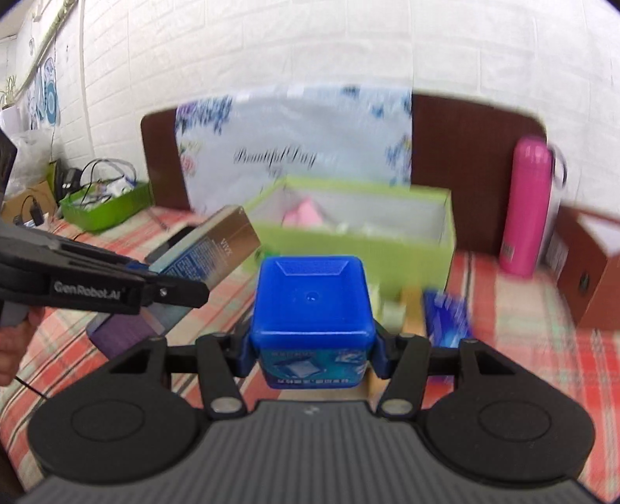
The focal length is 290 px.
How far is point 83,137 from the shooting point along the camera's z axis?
793 millimetres

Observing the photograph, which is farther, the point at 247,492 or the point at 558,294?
the point at 558,294

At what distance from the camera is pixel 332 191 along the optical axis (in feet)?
1.555

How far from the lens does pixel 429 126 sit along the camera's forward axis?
0.374 metres

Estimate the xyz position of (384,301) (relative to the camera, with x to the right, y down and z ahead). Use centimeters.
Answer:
(9.3, 6.1, 35.4)

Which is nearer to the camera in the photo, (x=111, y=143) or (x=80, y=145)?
(x=111, y=143)

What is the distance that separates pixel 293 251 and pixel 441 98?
0.305 metres

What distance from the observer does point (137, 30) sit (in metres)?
0.492

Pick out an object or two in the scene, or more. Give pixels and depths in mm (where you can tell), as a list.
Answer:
- pink bottle [525, 205]: 313 mm
- green box [361, 248]: 324 mm
- blue carton [447, 317]: 282 mm
- green tray [103, 205]: 589 mm
- blue square tub [310, 306]

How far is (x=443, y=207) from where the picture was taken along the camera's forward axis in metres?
0.410

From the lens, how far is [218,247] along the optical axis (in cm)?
18.9

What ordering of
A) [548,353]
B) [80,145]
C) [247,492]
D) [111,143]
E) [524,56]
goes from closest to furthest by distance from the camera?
[247,492], [548,353], [524,56], [111,143], [80,145]

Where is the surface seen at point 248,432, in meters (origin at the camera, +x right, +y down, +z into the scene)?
(-0.012, 0.035, 0.048)

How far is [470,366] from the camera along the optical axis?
0.069 m

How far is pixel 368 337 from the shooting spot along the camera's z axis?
0.350 feet

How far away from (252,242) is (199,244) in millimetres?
40

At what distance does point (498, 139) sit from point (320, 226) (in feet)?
1.051

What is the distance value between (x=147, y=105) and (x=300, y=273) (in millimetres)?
726
